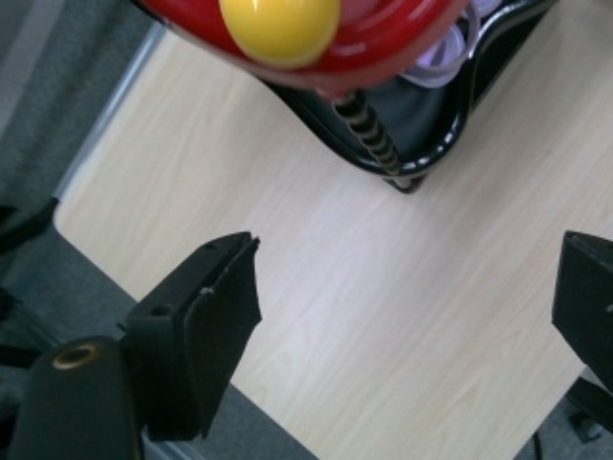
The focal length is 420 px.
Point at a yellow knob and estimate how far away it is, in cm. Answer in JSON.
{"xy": [280, 27], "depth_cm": 10.0}
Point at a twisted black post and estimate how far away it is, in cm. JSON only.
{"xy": [370, 123], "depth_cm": 21.7}
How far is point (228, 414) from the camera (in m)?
1.122
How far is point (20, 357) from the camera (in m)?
1.020
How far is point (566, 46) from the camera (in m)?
0.416
